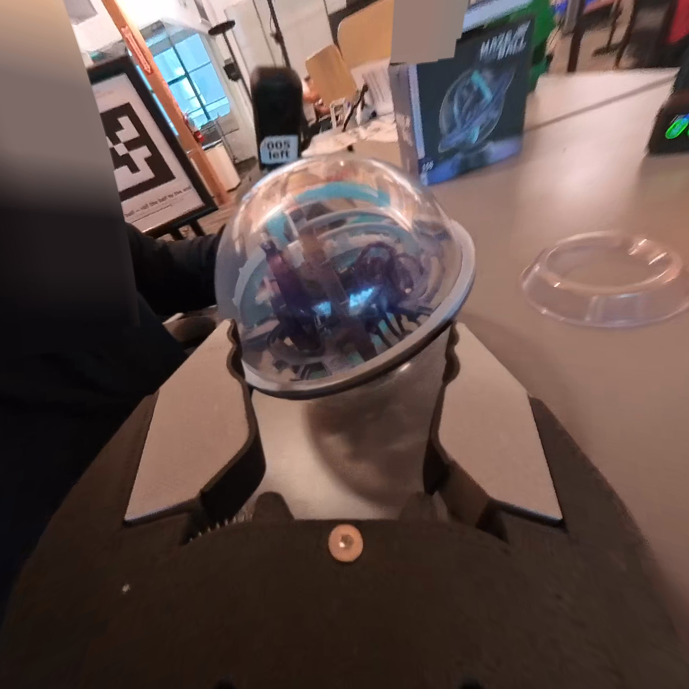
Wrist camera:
In this image, which is closer: the spot at 105,32 or the spot at 624,479? Answer: That's the spot at 624,479.
checking depth order, the spot at 125,483 or the spot at 339,198 nearer the camera? Answer: Pretty sure it's the spot at 125,483.
Does the camera see the spot at 485,648 from a shorter distance than the spot at 148,443? Answer: yes
need distance the spot at 105,32 to the spot at 624,479
Answer in millimetres. Answer: Best guess: 6608 millimetres.
